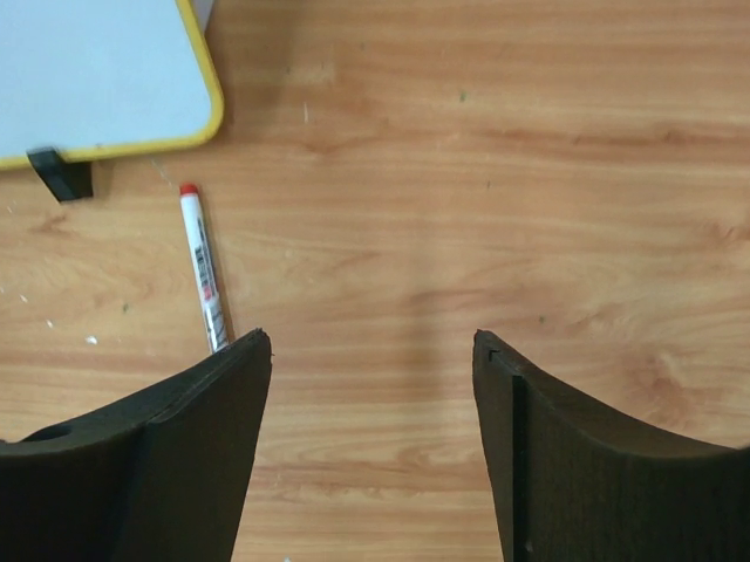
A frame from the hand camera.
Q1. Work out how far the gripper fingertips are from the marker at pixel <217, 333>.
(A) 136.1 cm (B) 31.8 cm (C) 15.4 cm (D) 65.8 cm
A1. (C) 15.4 cm

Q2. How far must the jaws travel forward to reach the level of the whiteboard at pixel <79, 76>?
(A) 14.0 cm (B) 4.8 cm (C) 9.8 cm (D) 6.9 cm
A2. (A) 14.0 cm

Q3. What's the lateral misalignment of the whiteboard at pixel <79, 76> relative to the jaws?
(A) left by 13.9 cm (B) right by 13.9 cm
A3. (A) left by 13.9 cm

